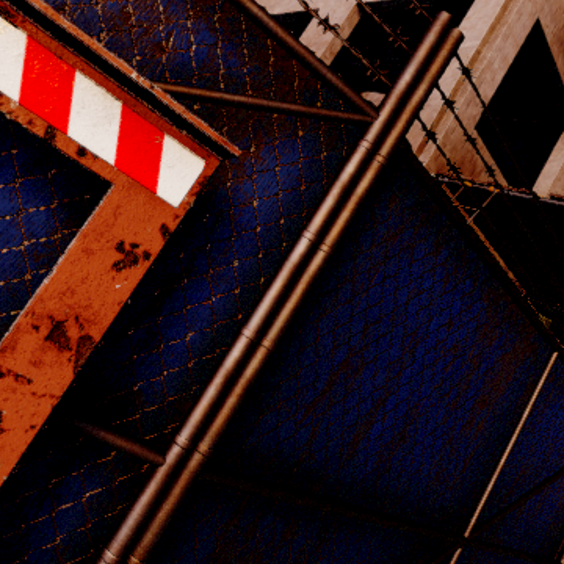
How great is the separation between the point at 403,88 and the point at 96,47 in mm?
947

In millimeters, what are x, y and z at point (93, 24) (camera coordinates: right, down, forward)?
(-477, -653, 1204)

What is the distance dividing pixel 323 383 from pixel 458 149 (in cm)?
637

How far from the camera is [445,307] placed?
82.2 inches

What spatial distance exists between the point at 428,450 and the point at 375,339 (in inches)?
31.8

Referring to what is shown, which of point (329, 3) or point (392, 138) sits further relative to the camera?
point (329, 3)

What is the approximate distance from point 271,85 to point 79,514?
4.16 feet

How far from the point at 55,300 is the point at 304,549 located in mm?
1491

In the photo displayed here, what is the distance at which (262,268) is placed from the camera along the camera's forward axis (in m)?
1.49

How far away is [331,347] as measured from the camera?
1.73m

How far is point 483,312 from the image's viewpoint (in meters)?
2.29

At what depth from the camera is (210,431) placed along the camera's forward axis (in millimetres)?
1431

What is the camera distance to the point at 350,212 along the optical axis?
1464mm

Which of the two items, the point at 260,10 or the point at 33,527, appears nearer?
the point at 260,10

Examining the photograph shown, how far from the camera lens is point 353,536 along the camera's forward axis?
2187mm

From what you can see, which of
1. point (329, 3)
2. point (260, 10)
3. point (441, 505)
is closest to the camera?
point (260, 10)

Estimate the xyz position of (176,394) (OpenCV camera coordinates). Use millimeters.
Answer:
(-293, 303, 1464)

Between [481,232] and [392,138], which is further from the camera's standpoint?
[481,232]

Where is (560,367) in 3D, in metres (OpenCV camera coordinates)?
(1.68, 0.50, 3.07)

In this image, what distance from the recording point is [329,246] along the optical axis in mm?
1454

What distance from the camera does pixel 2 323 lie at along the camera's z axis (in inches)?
49.9

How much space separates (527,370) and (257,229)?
6.71 ft

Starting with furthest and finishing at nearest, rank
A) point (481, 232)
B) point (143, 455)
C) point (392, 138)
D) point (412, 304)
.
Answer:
1. point (481, 232)
2. point (412, 304)
3. point (392, 138)
4. point (143, 455)
